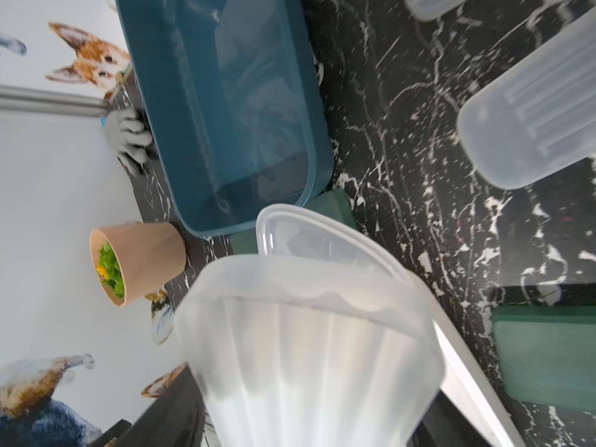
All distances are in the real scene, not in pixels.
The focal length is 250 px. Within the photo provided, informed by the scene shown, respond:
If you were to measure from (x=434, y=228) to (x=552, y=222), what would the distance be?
0.082m

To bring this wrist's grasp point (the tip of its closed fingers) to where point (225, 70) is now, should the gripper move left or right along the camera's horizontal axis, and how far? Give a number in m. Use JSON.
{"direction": "left", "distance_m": 0.103}

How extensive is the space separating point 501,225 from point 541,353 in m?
0.096

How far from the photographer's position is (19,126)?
19.82 inches

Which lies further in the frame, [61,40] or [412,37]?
[61,40]

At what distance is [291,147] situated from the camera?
0.313m

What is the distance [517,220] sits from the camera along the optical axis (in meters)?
0.199

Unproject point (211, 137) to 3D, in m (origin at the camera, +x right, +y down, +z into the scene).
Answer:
(-0.131, -0.122, 0.385)

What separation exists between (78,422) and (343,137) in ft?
2.249

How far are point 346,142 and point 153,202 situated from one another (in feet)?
1.522

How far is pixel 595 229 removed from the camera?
0.174 m

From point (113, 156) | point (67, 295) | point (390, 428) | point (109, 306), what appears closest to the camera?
point (390, 428)

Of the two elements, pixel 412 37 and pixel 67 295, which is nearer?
pixel 412 37

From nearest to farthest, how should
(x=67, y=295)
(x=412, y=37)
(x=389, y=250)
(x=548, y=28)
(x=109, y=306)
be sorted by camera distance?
1. (x=548, y=28)
2. (x=412, y=37)
3. (x=389, y=250)
4. (x=67, y=295)
5. (x=109, y=306)

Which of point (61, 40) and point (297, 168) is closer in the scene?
point (297, 168)

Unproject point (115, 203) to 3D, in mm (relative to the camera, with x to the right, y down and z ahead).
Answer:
(-421, -44, 594)

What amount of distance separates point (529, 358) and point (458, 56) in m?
0.232

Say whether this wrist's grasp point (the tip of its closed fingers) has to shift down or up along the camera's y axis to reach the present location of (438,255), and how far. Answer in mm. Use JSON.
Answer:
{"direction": "up", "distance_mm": 22}

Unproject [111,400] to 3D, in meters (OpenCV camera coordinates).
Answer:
(-0.391, 0.346, 0.534)

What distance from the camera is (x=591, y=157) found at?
16.9 centimetres

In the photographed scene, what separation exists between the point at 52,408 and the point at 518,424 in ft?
2.350

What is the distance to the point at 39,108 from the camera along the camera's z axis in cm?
52.4

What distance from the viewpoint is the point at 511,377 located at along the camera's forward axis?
201 mm

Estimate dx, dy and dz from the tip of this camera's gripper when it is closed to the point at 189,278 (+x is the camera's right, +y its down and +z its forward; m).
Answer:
(-0.231, 0.057, 0.437)

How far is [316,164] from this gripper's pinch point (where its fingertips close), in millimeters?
155

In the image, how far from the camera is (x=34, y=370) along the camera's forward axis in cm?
46.2

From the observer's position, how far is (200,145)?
0.382 m
